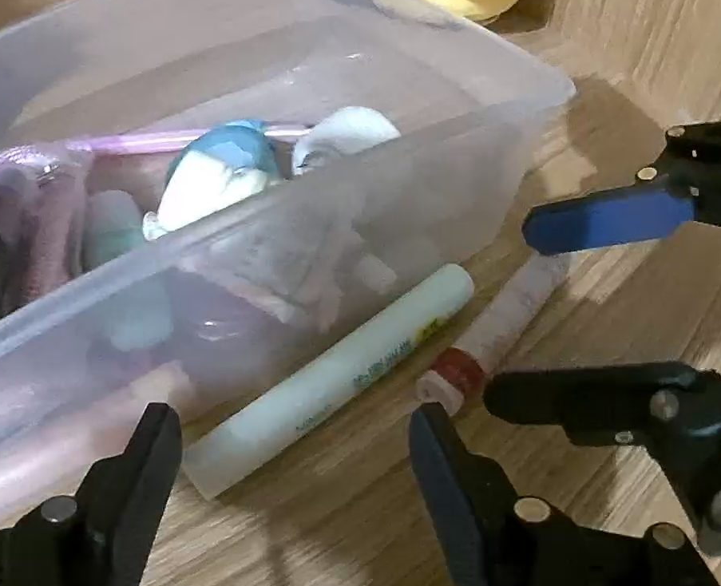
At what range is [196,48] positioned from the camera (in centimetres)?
20.6

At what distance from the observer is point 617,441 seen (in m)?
0.097

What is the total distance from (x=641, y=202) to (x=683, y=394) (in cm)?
7.2

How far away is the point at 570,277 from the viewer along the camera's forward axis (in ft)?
0.605

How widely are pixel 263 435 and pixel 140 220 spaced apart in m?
0.089

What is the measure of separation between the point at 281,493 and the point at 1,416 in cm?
7.8

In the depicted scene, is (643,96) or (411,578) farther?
(643,96)

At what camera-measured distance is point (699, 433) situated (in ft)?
0.257

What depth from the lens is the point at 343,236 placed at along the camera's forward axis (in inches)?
4.52

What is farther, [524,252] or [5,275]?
[524,252]

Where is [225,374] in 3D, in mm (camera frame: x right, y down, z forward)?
(-37, 22, 129)

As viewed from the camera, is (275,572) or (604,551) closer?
(604,551)

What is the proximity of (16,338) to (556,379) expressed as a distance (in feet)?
0.372

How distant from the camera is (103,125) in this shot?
0.662ft

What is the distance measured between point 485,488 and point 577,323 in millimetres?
109

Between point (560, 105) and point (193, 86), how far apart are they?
0.177 meters

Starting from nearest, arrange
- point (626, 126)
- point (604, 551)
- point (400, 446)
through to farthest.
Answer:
point (604, 551)
point (400, 446)
point (626, 126)

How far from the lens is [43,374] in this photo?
0.077 metres

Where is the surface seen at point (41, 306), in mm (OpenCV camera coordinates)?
(-53, 2, 69)

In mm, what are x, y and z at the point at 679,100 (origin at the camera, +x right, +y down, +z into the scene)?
(240, -138, 286)

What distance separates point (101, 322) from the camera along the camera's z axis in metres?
0.079

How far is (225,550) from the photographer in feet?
0.380

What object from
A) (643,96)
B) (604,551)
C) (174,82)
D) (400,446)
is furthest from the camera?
(643,96)
